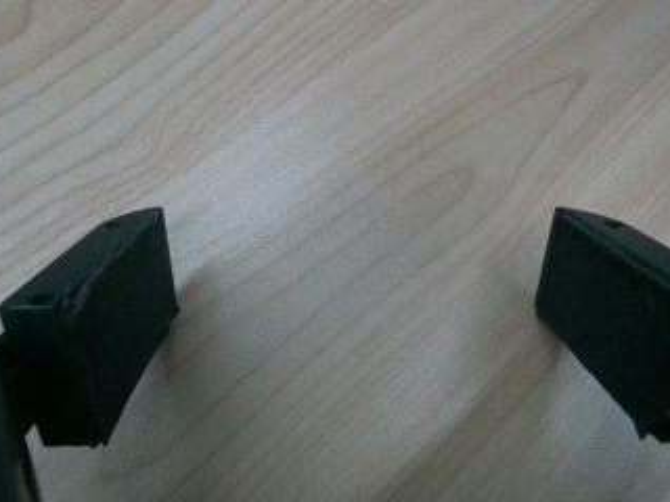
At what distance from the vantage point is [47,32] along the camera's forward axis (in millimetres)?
139

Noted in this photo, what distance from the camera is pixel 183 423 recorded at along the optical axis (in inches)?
3.81

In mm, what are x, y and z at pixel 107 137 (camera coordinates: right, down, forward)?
(-63, -32, 125)

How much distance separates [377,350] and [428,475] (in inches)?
1.09

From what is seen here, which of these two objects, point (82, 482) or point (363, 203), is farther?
point (363, 203)

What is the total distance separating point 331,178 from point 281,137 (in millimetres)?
19

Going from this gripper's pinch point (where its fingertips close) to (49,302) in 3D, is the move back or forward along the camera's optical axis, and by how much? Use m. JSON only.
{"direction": "back", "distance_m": 0.046}

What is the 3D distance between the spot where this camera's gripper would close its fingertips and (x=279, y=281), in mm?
21

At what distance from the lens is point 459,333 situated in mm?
106

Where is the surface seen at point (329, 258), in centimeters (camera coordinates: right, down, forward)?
(-0.1, 0.2, 11.2)

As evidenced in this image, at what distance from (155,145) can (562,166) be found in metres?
0.112

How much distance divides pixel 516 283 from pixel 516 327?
0.011 metres

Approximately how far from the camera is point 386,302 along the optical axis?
10.9cm

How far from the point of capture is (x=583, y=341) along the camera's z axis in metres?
0.086

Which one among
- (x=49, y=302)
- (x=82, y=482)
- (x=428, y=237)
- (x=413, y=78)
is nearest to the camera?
(x=49, y=302)

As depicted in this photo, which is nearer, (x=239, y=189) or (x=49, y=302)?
(x=49, y=302)

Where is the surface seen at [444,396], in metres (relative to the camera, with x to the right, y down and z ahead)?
(0.024, 0.032, 0.100)

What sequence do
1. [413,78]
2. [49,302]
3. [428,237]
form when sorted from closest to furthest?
[49,302]
[428,237]
[413,78]

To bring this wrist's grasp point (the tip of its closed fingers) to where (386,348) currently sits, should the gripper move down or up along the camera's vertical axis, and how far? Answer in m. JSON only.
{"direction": "down", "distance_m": 0.027}

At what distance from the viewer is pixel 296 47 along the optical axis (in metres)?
0.139

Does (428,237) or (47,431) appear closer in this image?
(47,431)

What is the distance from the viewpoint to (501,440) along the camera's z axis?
0.319ft

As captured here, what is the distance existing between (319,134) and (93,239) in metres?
0.068

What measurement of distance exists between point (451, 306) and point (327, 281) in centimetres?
3.0

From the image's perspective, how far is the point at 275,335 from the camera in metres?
0.105

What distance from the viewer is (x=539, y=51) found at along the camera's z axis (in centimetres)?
14.1

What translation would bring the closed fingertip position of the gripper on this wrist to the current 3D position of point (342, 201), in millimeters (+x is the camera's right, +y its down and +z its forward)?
(-1, -8, 11)
